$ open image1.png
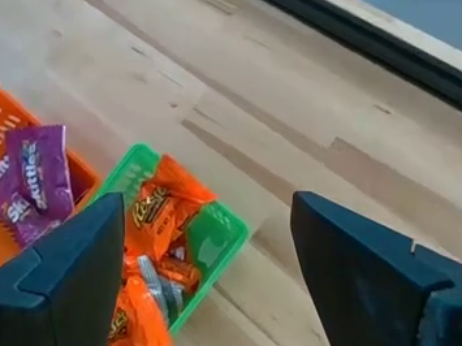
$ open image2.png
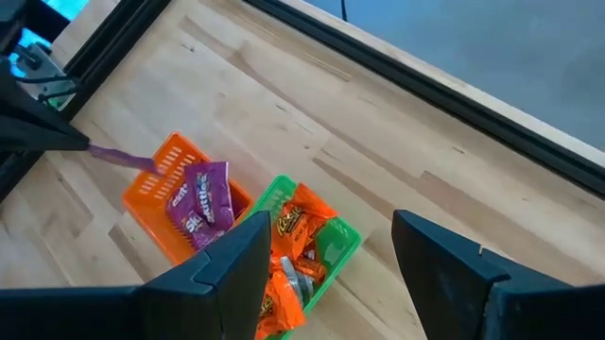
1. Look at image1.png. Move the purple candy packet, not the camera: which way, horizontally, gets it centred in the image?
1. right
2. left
1
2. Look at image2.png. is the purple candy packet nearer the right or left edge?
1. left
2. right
1
